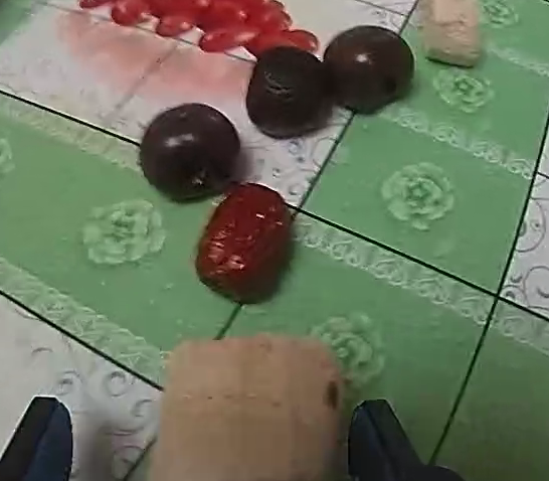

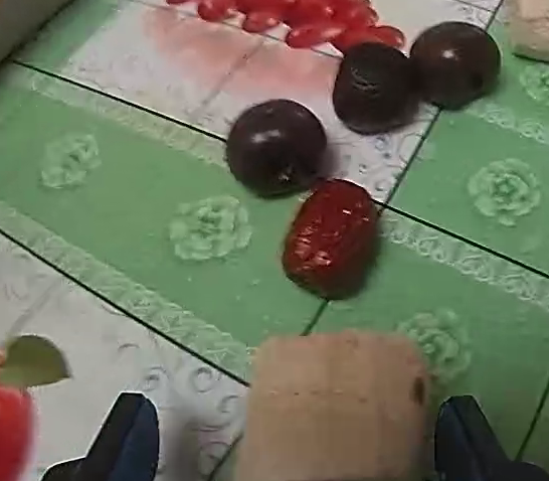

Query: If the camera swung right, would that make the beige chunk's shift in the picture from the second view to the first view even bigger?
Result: yes
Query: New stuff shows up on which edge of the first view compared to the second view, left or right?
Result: right
